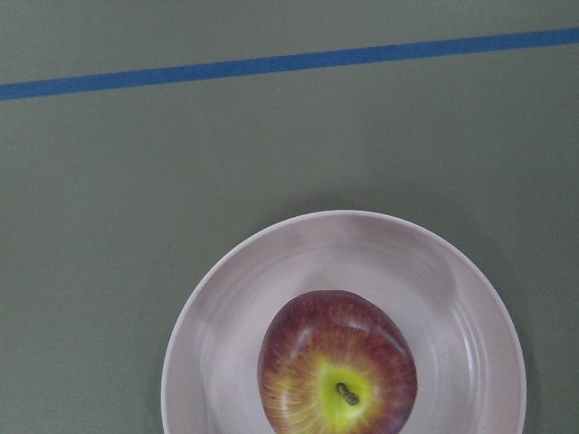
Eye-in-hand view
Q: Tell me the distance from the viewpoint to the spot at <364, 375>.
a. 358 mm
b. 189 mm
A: b. 189 mm
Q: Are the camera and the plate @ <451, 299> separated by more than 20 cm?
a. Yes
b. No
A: a. Yes
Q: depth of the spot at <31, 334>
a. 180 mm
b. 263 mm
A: b. 263 mm
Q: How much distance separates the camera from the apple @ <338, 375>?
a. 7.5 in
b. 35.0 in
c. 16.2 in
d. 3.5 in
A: a. 7.5 in
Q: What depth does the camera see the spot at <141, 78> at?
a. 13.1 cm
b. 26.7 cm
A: b. 26.7 cm
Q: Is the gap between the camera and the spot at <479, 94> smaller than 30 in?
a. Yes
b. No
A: a. Yes
